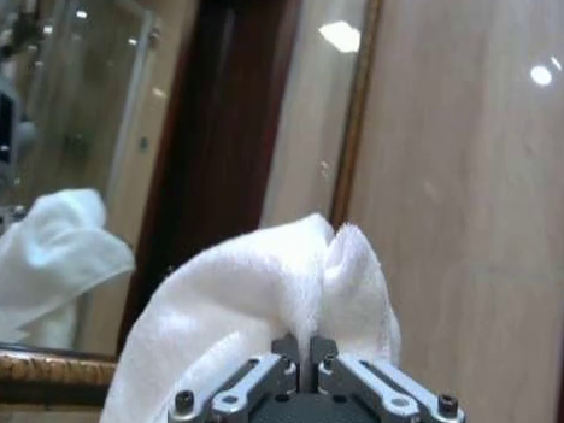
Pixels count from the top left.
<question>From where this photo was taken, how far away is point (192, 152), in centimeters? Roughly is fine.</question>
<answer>~163 centimeters</answer>
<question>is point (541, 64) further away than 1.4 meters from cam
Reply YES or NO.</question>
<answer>NO</answer>
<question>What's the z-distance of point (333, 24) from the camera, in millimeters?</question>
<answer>~1095 millimeters</answer>
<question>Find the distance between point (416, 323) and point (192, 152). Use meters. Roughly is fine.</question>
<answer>~1.14 meters</answer>
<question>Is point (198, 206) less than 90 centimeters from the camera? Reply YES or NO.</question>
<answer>NO</answer>
